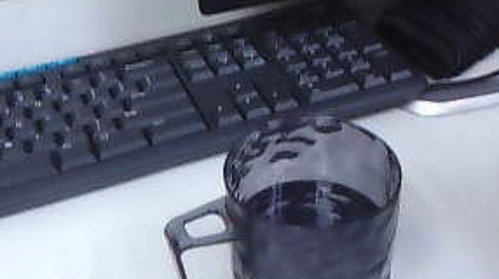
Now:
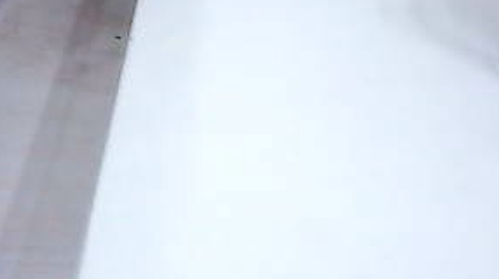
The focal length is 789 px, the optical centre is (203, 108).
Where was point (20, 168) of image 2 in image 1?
out of view
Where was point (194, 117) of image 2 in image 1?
out of view
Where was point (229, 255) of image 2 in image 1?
out of view
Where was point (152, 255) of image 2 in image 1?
out of view
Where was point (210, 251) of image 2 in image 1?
out of view
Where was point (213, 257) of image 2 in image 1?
out of view
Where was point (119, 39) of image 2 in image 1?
out of view
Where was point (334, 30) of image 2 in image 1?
out of view
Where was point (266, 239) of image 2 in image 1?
out of view
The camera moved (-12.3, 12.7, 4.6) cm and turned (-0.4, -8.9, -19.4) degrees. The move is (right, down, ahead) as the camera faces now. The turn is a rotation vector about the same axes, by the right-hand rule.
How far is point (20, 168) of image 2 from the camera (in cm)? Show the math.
Match in image 1: out of view, so can't triangulate
Depth by eye: about 34.2 cm
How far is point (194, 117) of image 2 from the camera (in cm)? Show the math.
Match in image 1: out of view, so can't triangulate
Depth by eye: about 29.2 cm
